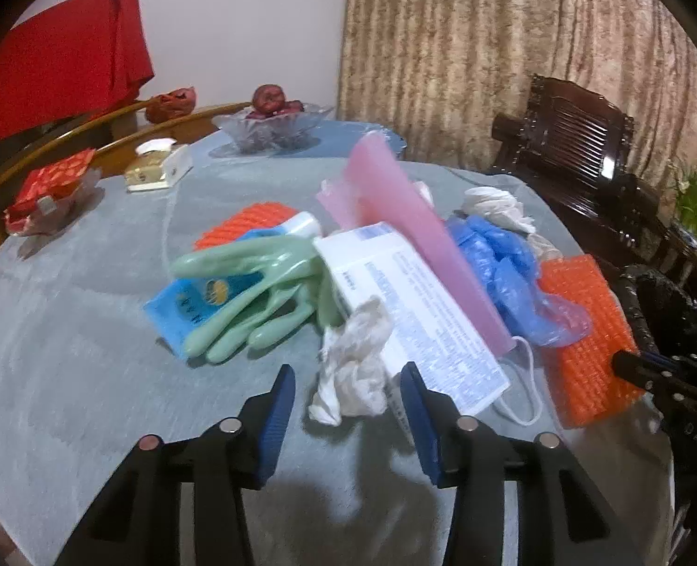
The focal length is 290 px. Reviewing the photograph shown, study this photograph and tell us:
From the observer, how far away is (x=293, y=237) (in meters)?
0.18

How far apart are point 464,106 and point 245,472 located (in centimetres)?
220.1

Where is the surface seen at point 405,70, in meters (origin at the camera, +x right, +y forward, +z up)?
(0.423, 1.678, 1.609)

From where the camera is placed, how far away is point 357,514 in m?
0.10

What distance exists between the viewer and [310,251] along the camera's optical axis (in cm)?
18.2

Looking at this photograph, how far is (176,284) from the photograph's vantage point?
0.16m

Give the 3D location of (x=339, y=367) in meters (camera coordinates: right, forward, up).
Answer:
(-0.003, 0.106, -0.032)

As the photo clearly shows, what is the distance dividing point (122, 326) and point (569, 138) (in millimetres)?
1939

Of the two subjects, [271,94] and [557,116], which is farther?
[557,116]

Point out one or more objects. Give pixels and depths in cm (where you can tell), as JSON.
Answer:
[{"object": "grey tablecloth", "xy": [68, 315]}, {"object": "white printed box", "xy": [413, 305], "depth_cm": 13.8}, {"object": "blue plastic bag", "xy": [506, 258], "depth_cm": 17.2}, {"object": "glass fruit bowl", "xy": [273, 124]}, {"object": "small cream box", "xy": [157, 170], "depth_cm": 38.2}, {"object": "red wrapped packet", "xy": [53, 189]}]

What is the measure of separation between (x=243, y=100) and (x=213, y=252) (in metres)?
1.87

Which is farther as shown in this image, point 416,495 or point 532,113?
point 532,113

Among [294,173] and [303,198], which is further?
[294,173]

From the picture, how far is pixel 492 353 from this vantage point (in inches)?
5.35

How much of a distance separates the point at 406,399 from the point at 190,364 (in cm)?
13.7

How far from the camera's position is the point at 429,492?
10.7cm

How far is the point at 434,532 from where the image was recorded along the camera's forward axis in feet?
0.30

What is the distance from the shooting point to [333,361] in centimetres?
10.7
